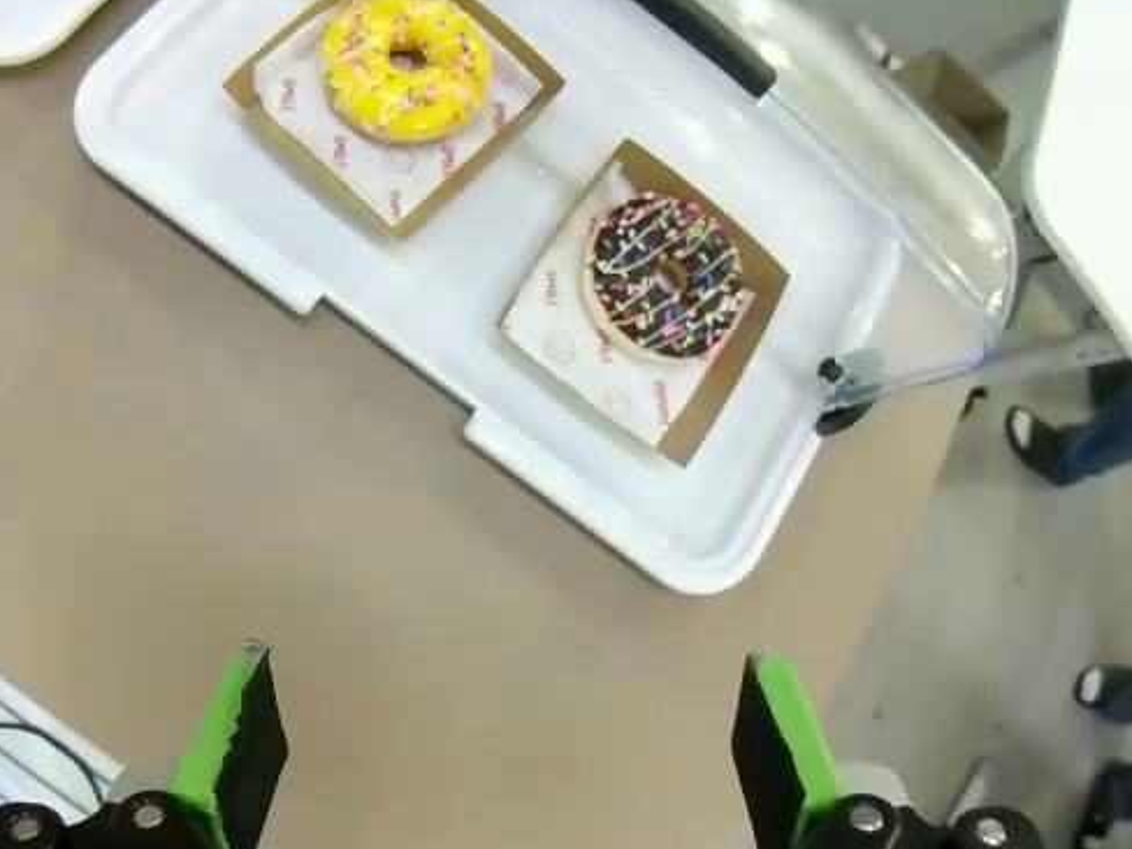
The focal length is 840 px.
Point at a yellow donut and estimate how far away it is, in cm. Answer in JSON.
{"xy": [395, 103], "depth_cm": 41.0}
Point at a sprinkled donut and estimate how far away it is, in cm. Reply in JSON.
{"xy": [662, 272], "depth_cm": 44.6}
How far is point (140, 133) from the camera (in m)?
0.402
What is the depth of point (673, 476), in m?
0.460
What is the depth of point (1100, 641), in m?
1.837
